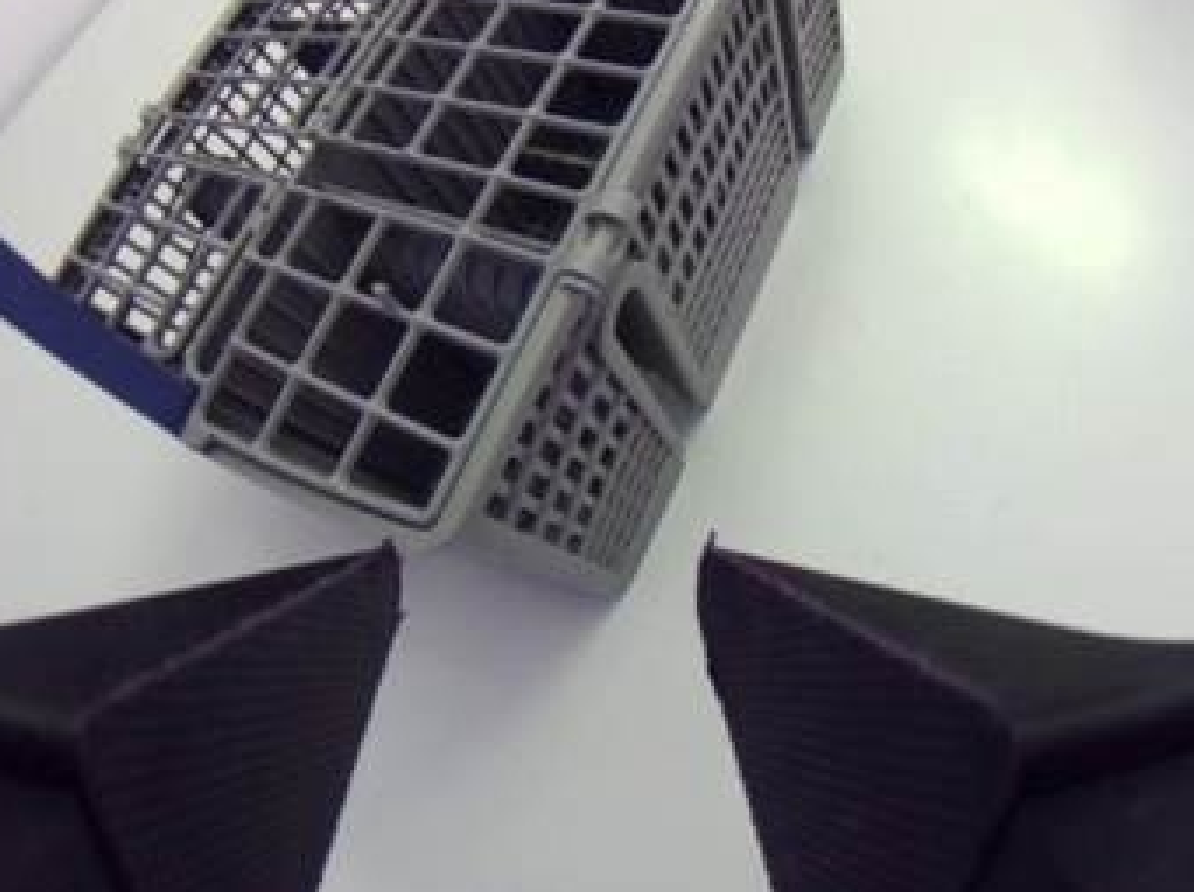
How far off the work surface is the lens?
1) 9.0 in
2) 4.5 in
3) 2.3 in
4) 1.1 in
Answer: 1)
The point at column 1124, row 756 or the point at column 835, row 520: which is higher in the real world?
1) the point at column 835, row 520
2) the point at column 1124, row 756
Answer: 2)
